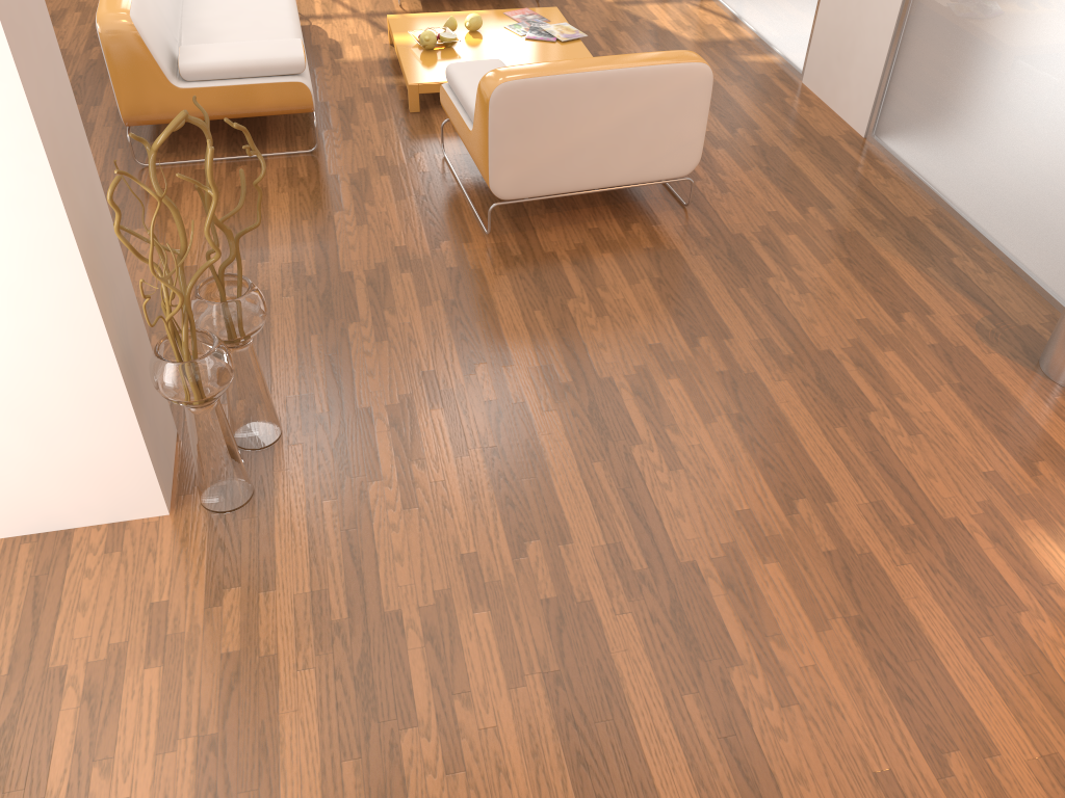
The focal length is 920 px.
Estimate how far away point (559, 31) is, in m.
5.099
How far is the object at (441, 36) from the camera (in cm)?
491.0
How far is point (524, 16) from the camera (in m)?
5.287
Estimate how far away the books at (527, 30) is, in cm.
516.2
